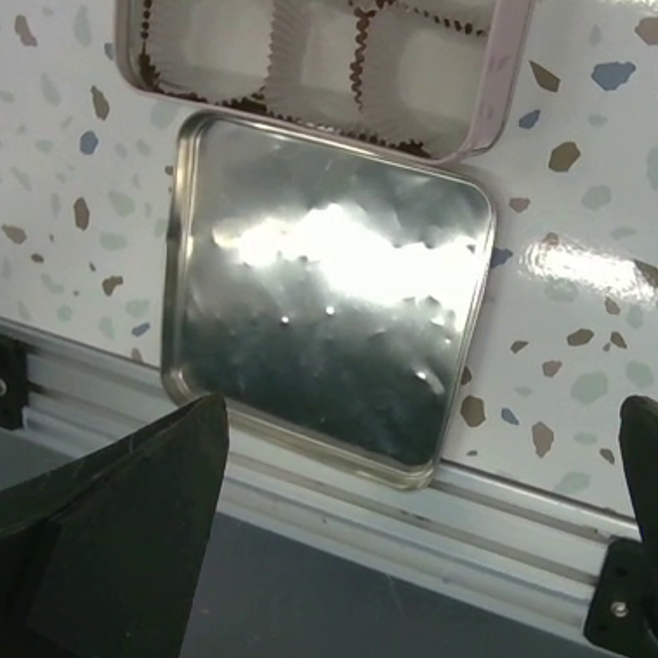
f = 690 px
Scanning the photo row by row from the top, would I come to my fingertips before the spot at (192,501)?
yes

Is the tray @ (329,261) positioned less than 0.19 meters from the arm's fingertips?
no

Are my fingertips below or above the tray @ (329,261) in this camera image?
below

